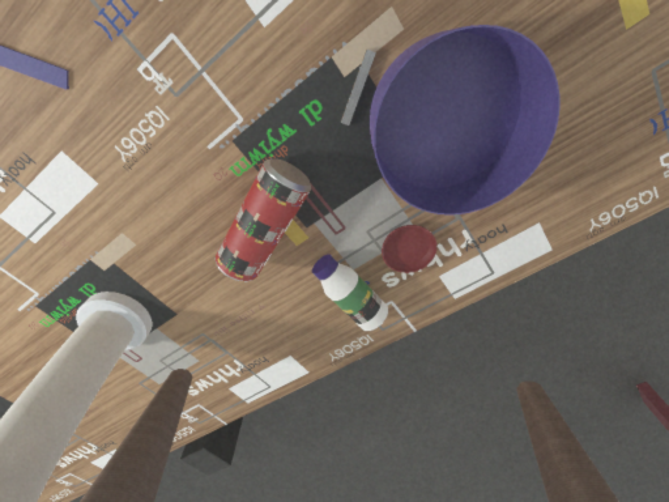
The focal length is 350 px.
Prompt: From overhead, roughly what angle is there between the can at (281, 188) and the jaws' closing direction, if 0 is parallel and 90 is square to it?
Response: 58 degrees

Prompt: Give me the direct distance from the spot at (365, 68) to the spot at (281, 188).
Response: 133 mm

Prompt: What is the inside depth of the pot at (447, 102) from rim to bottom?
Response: 62 mm

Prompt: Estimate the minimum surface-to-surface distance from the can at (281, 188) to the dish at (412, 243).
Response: 105 mm

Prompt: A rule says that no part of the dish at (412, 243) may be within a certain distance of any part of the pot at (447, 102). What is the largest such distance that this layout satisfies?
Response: 40 mm

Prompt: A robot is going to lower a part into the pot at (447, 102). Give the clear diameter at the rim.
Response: 147 mm

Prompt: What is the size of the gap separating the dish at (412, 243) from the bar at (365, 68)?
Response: 125 mm

